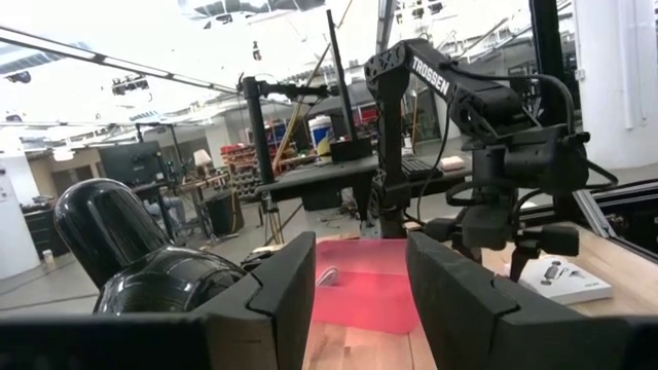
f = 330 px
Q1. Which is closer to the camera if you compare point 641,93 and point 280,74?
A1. point 641,93

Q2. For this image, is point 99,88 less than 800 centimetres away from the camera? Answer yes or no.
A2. yes

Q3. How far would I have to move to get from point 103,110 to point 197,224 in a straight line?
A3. 214 centimetres

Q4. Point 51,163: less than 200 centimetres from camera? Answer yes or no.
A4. no

